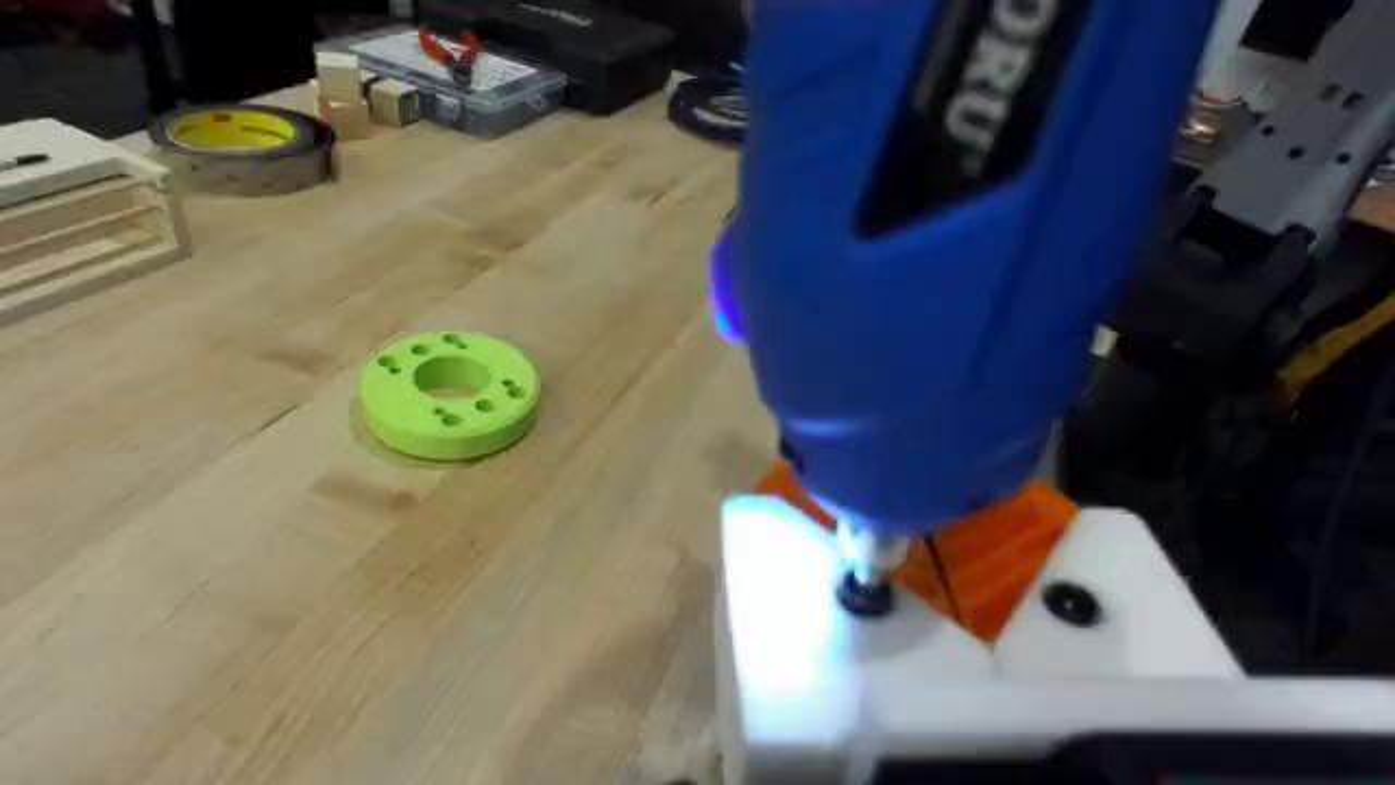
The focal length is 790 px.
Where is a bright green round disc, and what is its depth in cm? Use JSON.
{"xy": [445, 397], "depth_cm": 41.9}
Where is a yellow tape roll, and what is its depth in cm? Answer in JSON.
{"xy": [229, 140], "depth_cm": 58.3}
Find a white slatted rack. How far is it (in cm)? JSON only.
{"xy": [77, 208], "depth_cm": 44.2}
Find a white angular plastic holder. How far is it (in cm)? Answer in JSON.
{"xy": [875, 655], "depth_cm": 11.9}
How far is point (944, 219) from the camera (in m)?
0.081
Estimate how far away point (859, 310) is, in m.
0.087
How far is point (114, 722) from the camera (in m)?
0.265
